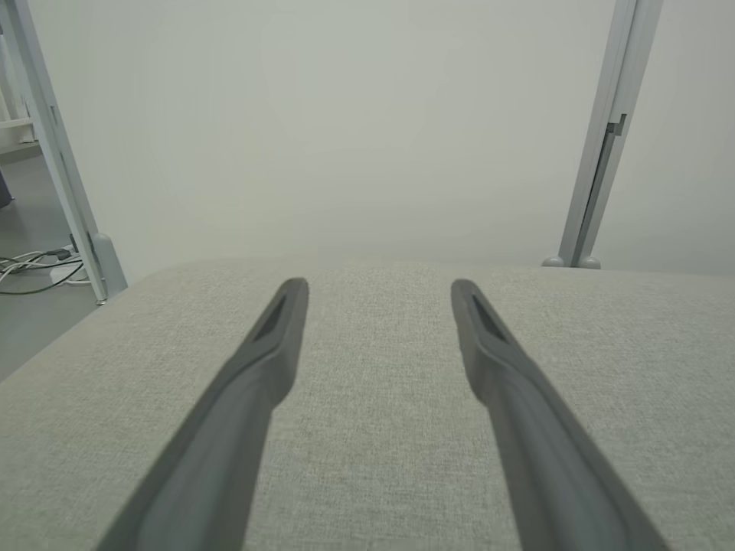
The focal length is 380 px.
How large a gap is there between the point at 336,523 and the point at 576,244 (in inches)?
27.45

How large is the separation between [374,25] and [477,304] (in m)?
0.637

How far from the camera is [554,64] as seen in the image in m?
0.560

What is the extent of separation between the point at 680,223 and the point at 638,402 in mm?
602

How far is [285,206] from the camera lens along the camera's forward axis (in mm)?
765

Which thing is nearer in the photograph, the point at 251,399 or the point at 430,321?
the point at 251,399

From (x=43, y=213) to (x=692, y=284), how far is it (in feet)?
7.514

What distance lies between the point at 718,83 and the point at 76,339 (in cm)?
91.2

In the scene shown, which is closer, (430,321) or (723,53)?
(430,321)

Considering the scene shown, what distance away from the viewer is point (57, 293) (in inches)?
44.24

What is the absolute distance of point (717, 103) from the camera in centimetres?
54.1

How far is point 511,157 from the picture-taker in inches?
25.15

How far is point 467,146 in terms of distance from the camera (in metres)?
0.643

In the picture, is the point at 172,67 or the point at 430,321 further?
the point at 172,67

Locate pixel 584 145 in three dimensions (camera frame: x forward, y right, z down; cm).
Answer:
(60.9, 37.3, -22.5)

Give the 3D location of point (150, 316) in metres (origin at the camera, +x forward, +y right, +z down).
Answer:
(0.368, -0.206, 0.039)

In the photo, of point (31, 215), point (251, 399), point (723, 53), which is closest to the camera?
point (251, 399)

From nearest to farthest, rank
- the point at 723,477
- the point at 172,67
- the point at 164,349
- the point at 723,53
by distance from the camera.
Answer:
1. the point at 723,477
2. the point at 164,349
3. the point at 723,53
4. the point at 172,67

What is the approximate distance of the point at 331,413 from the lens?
0.801 ft

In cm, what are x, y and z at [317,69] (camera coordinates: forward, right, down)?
(62.9, -8.5, -35.2)

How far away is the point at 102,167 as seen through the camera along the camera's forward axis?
0.805m

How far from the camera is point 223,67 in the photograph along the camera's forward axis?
0.656 metres

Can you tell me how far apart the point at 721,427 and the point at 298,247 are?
702mm
